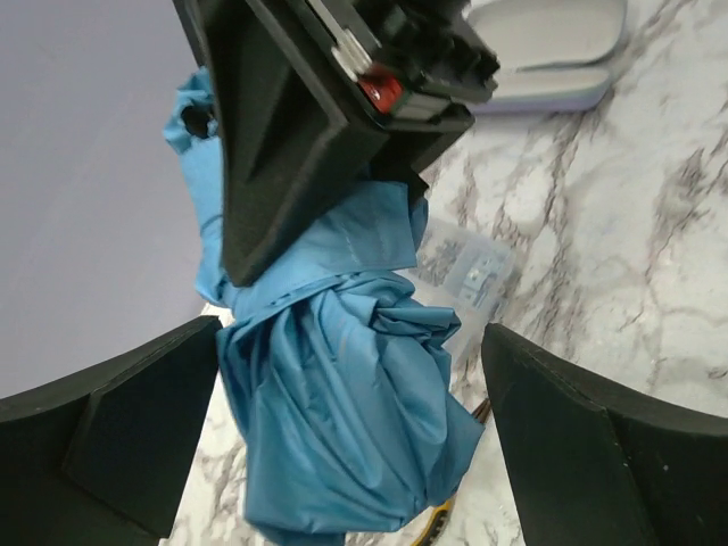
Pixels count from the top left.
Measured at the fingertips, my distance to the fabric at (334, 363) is 30 mm.
